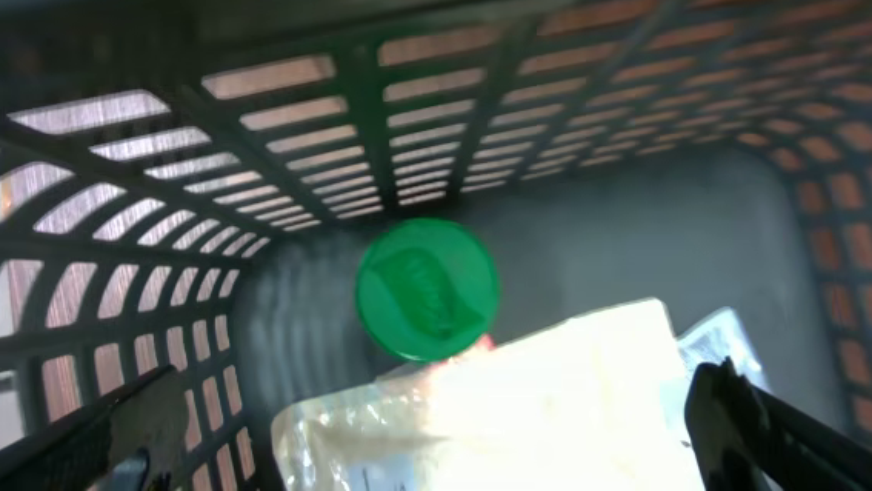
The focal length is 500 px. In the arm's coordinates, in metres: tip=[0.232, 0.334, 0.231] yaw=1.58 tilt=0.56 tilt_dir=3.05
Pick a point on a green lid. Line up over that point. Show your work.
Green lid: pixel (426, 277)
Going straight down, the gripper lands at: (418, 318)
Error right in the picture: about 0.004 m
Error up in the picture: about 0.018 m
Picture right, in the arm's axes = (cos(yaw), sin(yaw)) = (cos(1.58), sin(1.58)) = (-0.009, 1.000)
Picture up, in the arm's axes = (-sin(yaw), cos(yaw)) = (-1.000, -0.009)
Move = error right * picture right + error up * picture up = 0.004 * (-0.009, 1.000) + 0.018 * (-1.000, -0.009) = (-0.018, 0.004) m
Goal = tip + move = (0.232, 0.334) + (-0.018, 0.004) = (0.214, 0.338) m
Length of the move = sqrt((-0.018)^2 + 0.004^2) = 0.018 m
Lined up to begin with (within 0.02 m)? 0.018 < 0.02, so yes
